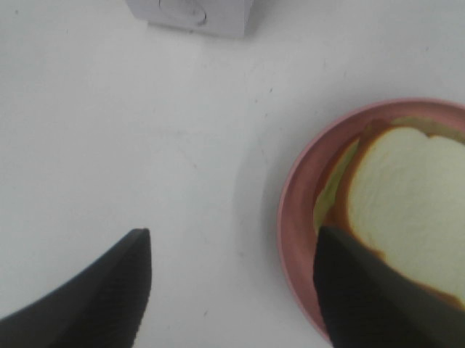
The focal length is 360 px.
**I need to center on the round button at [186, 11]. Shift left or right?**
left

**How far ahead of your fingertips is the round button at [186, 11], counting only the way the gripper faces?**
19.3 cm

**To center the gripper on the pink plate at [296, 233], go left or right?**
right

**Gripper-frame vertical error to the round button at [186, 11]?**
up 7.9 cm

